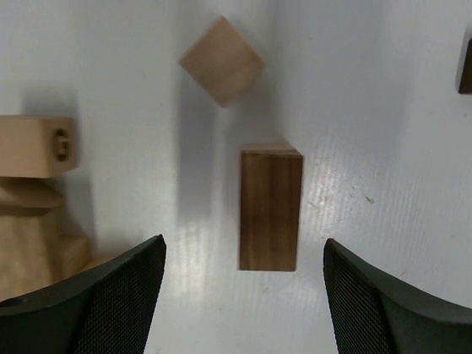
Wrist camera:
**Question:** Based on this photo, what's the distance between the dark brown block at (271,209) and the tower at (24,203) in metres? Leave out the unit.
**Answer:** 0.130

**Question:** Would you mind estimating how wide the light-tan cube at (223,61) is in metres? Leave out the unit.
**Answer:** 0.032

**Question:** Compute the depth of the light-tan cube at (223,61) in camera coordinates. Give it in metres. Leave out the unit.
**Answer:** 0.155

